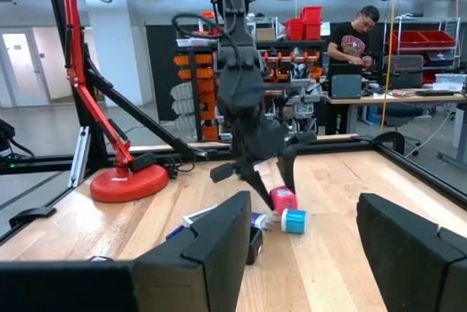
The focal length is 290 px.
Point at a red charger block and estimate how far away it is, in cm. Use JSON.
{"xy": [283, 197], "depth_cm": 44.9}
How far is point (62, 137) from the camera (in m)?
3.349
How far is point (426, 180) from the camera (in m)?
0.586
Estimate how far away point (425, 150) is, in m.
3.561
